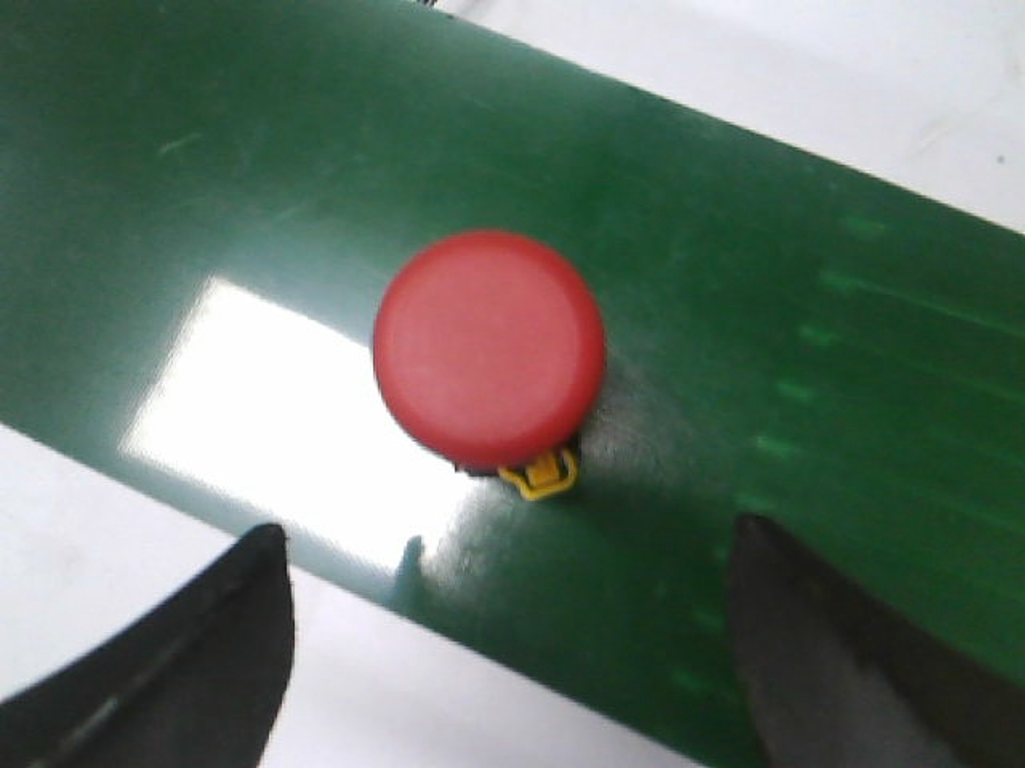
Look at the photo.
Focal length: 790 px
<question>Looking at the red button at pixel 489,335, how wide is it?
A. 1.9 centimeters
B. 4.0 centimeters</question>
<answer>B. 4.0 centimeters</answer>
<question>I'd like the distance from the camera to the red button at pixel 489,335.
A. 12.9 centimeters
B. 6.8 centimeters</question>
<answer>A. 12.9 centimeters</answer>
